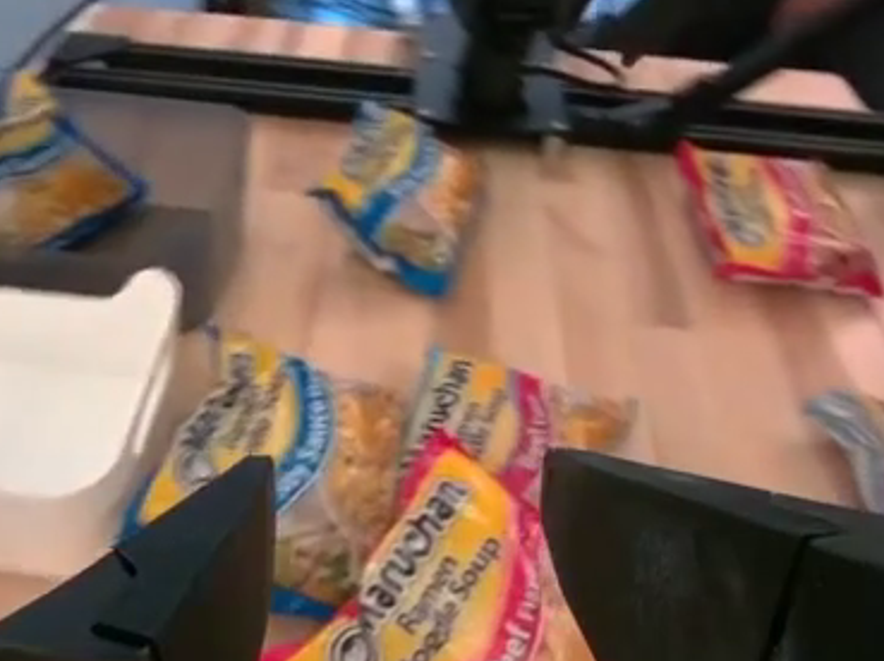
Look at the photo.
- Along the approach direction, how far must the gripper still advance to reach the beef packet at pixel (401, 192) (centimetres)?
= 42.3
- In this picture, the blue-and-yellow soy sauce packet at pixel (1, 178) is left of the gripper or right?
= left
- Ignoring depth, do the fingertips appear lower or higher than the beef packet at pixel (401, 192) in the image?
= lower
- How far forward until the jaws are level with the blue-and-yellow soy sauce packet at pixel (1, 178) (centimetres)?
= 38.2
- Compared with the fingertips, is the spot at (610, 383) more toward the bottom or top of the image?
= top
